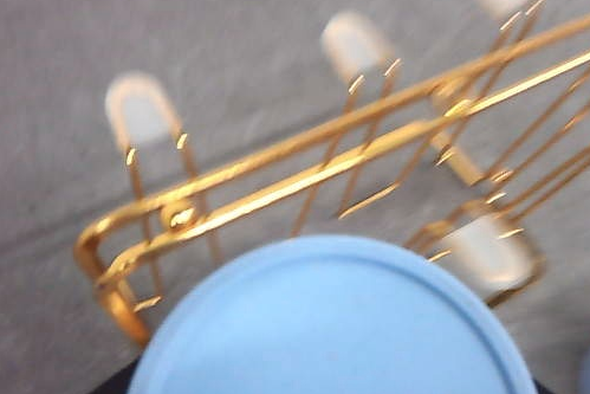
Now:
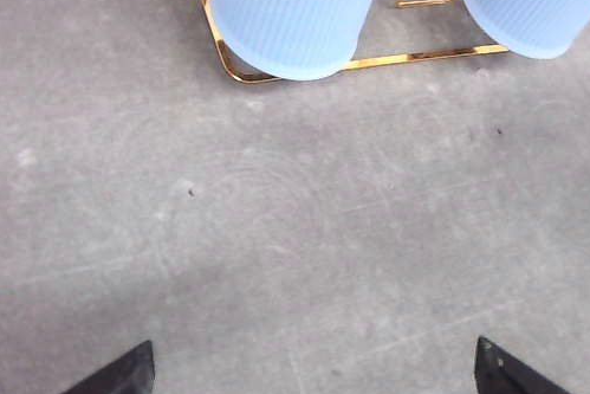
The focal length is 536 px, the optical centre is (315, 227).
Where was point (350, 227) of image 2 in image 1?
out of view
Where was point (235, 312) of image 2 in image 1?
out of view
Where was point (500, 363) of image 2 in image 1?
on the gripper
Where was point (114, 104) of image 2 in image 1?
out of view
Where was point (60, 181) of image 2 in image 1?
out of view
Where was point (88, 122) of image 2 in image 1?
out of view
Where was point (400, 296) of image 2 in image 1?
out of view
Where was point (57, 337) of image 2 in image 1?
out of view
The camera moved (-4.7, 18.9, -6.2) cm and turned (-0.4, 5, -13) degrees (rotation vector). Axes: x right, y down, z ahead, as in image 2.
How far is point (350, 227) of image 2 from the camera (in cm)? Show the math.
In image 1: out of view, so can't triangulate
Estimated depth ≈ 31.1 cm
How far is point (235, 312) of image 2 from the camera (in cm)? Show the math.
In image 1: out of view, so can't triangulate
Estimated depth ≈ 27.4 cm
